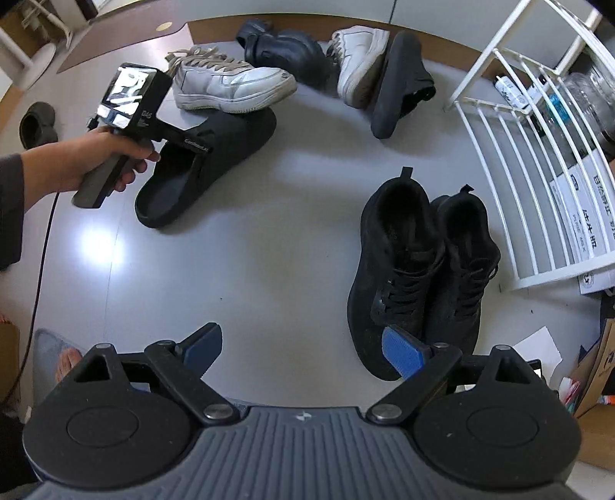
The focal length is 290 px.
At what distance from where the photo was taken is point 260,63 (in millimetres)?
480

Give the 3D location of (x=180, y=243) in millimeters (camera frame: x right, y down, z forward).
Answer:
(-211, -31, 448)

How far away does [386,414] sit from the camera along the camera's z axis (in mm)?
56

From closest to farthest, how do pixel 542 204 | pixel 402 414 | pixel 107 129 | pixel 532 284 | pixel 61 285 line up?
1. pixel 402 414
2. pixel 107 129
3. pixel 532 284
4. pixel 61 285
5. pixel 542 204

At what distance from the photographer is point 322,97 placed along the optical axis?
0.52 m

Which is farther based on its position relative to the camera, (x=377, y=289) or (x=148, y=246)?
(x=148, y=246)

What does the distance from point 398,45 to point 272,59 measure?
258 millimetres

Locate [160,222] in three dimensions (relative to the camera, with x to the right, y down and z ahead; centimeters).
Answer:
(-24.1, -6.5, 42.7)

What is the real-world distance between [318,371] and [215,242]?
0.26 metres

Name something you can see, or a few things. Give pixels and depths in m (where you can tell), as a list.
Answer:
- white wire rack (519, 154)
- black leather shoe (288, 50): 0.440 m
- dark slipper (39, 123)
- white sneaker (231, 83): 0.368 m

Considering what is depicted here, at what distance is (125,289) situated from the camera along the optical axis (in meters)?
0.43

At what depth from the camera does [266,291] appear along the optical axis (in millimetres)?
435

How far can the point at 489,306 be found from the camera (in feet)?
1.44

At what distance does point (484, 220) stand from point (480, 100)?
352 mm

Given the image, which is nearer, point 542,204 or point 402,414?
point 402,414

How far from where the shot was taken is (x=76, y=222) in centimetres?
45.2

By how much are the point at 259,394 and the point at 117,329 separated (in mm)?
273

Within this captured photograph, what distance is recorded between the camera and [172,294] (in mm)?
430
